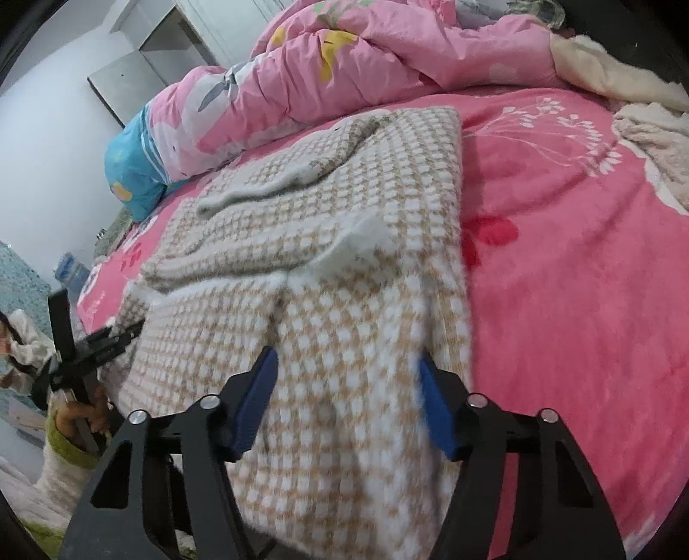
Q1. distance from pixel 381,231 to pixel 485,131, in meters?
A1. 0.20

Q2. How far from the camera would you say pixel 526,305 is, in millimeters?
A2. 120

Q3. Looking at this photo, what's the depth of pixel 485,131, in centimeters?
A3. 21

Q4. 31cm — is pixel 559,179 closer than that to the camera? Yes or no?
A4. Yes

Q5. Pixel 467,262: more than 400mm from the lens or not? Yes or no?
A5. No

